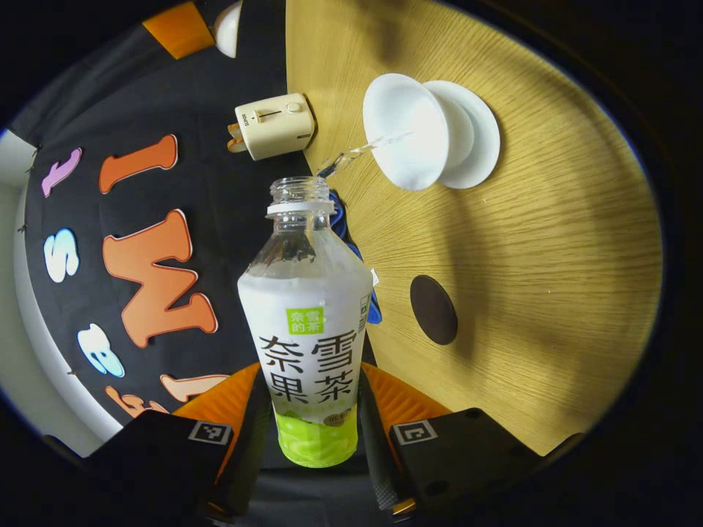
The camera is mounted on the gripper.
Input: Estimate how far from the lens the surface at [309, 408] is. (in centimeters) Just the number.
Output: 9.3
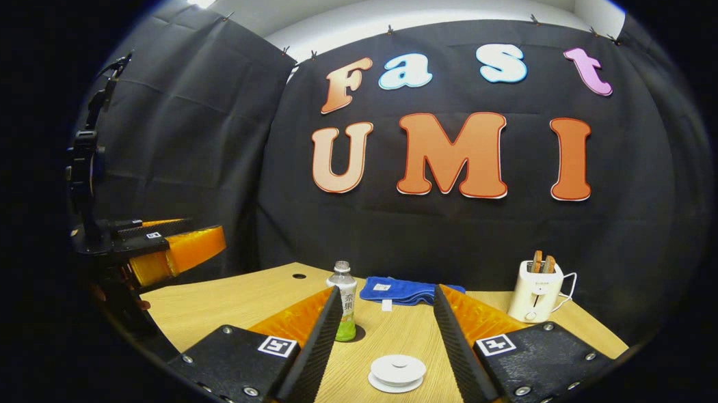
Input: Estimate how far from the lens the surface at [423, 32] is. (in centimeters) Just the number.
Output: 78.2
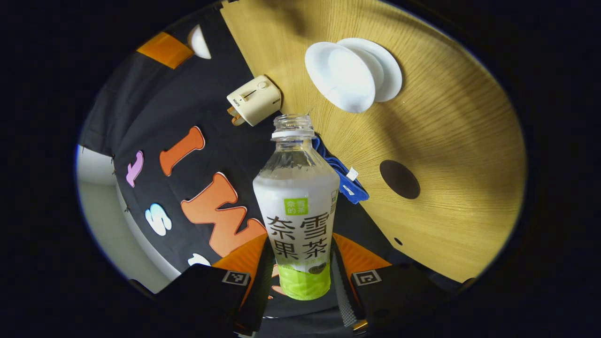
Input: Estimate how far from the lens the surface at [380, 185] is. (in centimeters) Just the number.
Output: 32.3
